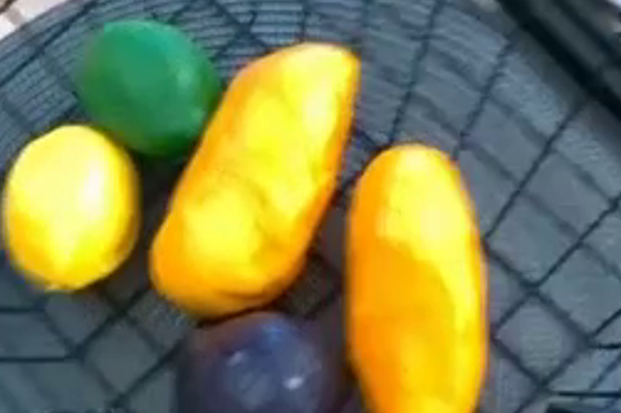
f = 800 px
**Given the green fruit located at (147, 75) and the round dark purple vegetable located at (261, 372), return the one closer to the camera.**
That would be the round dark purple vegetable.

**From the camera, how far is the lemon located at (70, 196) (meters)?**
Close to 0.304 meters.

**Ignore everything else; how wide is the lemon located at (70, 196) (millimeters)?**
51 millimeters

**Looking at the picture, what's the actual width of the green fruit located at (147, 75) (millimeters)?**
54 millimeters, roughly.

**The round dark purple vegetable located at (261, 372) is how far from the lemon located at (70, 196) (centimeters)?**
It's about 10.3 centimeters.

